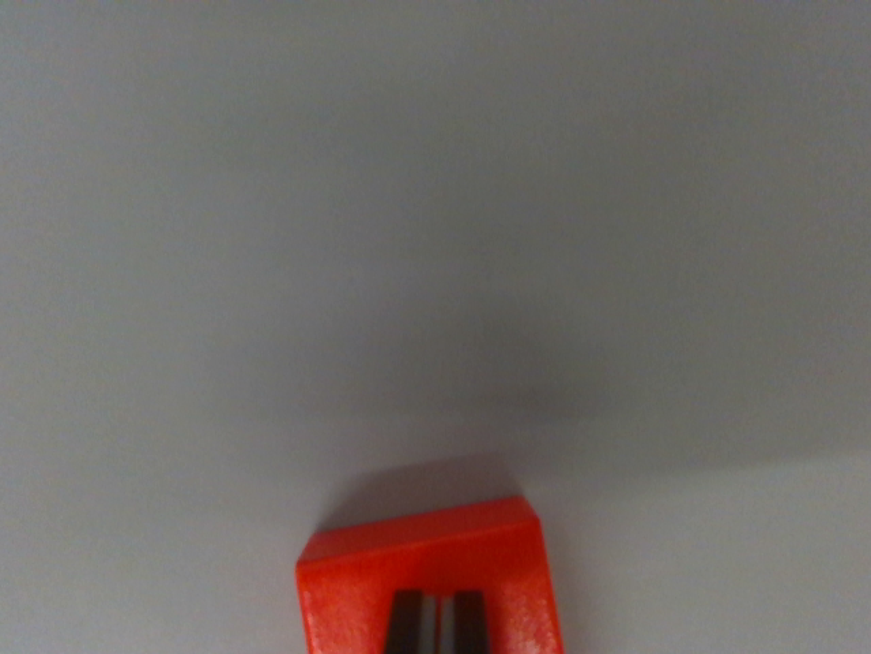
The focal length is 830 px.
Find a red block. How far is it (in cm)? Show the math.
Pixel: (485, 545)
Opposite edges: (302, 616), (549, 573)
Size in pixels = √((549 − 302)² + (616 − 573)²) = 251 px
True size ≈ 4.4 cm
Depth = focal length × true size ÷ size in pixels = 830 × 4.4 ÷ 251 = 14.5 cm
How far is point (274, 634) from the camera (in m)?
0.166
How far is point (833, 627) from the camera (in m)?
0.170
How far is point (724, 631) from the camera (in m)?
0.169
